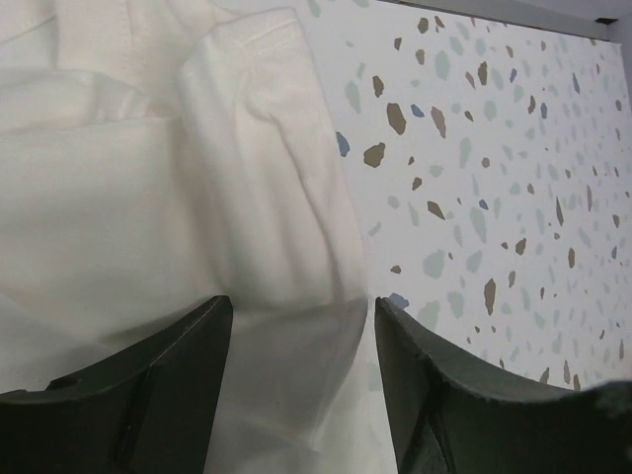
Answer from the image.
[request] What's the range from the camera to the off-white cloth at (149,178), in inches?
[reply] around 5.3 inches
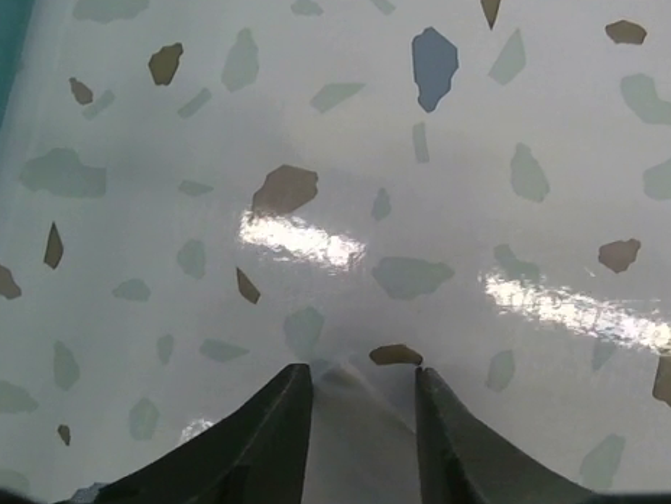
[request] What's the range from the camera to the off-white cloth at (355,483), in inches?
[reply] around 6.0 inches
